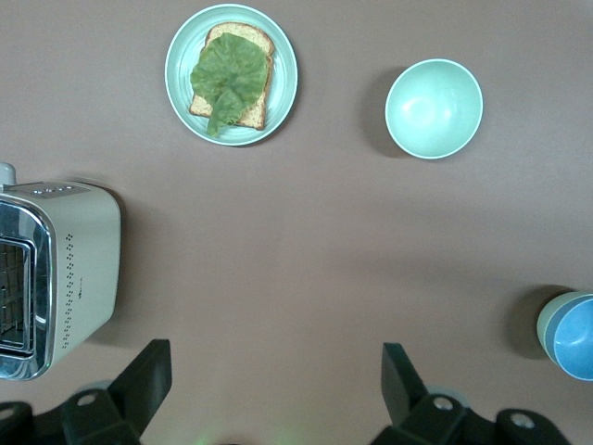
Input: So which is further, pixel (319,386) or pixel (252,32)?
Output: pixel (319,386)
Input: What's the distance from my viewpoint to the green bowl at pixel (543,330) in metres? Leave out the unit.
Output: 0.563
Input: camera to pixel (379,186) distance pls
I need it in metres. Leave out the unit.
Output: 0.578
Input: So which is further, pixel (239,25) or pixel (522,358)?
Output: pixel (522,358)
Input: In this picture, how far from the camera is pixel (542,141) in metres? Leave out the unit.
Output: 0.551
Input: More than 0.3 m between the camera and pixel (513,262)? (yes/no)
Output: Yes.
